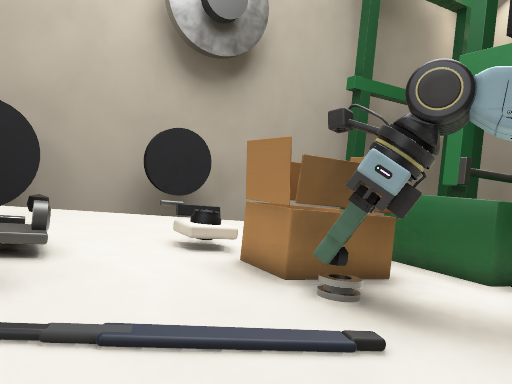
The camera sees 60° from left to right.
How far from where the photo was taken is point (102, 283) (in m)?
0.44

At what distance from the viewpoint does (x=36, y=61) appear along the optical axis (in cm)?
159.2

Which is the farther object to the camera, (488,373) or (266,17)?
(266,17)

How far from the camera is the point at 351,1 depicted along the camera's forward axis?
2.23 metres

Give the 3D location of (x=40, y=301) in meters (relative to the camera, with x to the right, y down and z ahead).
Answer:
(-0.177, 0.090, 0.363)

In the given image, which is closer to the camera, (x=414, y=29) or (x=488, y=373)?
(x=488, y=373)

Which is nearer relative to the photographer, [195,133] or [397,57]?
[195,133]

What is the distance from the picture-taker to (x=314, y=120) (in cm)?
216.8

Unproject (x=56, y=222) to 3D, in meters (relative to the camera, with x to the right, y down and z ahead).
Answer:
(-0.402, 0.061, 0.891)

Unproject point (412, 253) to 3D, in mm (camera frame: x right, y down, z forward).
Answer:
(281, 111, 796)

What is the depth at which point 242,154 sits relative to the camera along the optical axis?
199.6 cm

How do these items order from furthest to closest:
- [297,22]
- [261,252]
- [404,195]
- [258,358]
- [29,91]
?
1. [297,22]
2. [29,91]
3. [261,252]
4. [404,195]
5. [258,358]

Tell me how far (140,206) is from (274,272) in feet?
4.32

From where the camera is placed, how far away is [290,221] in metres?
0.55

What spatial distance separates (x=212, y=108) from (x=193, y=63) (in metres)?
0.20

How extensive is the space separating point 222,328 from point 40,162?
1.52 m

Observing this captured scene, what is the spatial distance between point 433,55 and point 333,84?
0.74 metres

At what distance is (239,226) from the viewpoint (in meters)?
1.23

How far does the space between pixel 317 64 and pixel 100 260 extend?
1.82 m

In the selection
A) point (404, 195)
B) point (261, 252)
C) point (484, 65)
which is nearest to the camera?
point (404, 195)

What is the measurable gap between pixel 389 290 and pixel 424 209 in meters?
0.27

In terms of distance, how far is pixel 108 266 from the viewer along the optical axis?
1.725 ft

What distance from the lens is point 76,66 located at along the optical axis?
165.5 cm
